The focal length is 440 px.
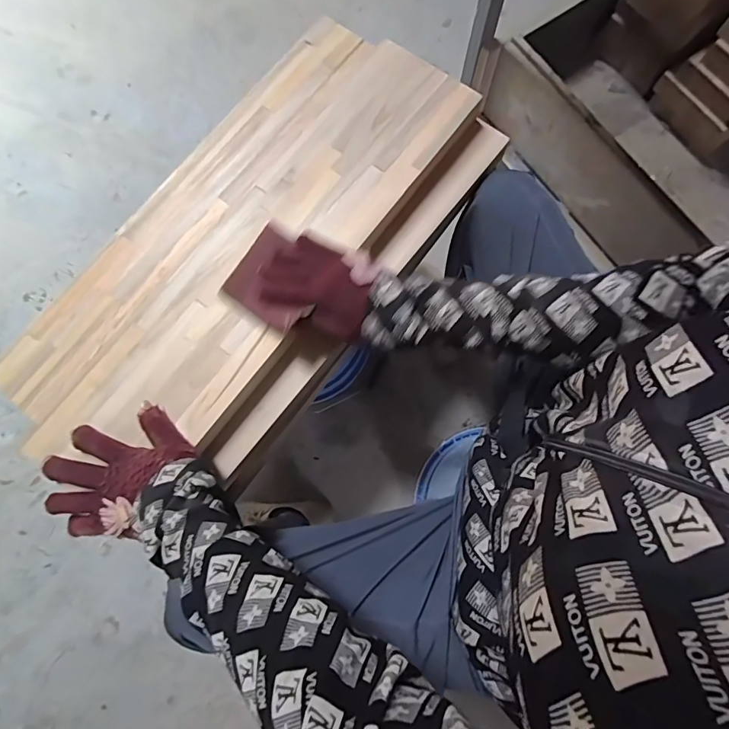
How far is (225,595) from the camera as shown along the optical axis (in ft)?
0.998

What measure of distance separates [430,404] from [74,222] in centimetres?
94.6

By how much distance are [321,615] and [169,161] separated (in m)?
1.108

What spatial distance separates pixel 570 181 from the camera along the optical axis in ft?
2.606

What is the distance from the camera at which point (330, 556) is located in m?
0.460

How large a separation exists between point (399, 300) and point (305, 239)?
137 millimetres

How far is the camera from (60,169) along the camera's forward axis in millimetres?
1083

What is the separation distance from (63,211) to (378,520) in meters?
1.081

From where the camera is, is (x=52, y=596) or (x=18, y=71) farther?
(x=18, y=71)

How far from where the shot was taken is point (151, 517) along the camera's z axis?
365mm

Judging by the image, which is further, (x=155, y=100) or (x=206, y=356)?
(x=155, y=100)

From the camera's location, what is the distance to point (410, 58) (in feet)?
1.776

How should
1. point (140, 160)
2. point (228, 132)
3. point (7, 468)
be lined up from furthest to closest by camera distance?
point (140, 160)
point (7, 468)
point (228, 132)

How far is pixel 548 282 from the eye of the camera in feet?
1.247

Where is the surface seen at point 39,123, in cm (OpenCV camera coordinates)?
(-82.8, -61.5, 111.5)

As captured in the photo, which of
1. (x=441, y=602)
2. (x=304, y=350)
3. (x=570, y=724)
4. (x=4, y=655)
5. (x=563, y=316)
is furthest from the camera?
(x=4, y=655)

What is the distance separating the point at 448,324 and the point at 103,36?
1371 mm

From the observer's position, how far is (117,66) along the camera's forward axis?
3.771ft

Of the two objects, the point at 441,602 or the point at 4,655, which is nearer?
the point at 441,602

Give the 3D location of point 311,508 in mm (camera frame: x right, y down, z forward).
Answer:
(-101, 275, 845)

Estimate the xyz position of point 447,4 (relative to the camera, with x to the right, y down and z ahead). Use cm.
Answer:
(22.3, -96.9, 118.6)

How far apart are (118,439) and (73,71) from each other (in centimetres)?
121.0

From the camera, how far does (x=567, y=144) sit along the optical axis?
2.489 ft
